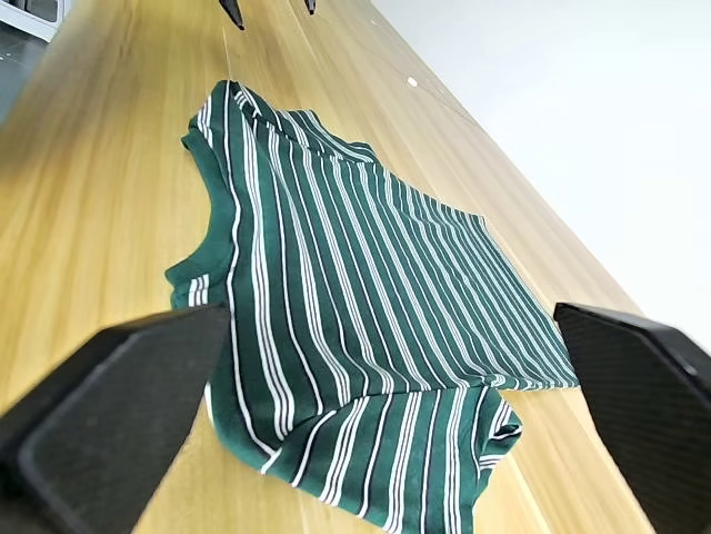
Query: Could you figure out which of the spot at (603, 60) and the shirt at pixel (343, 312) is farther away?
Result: the spot at (603, 60)
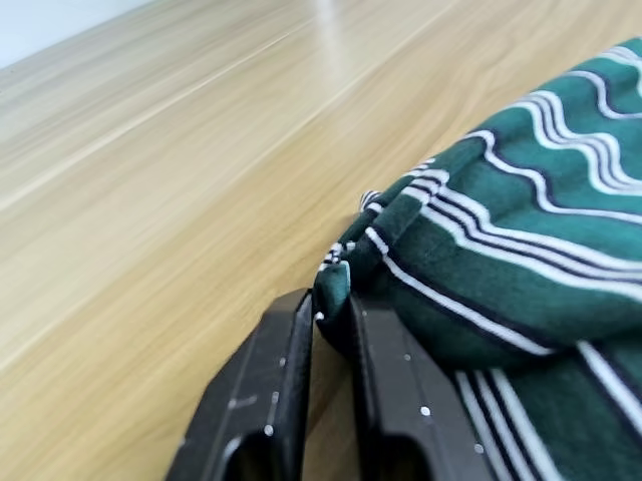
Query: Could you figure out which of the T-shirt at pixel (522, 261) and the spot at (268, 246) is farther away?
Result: the spot at (268, 246)
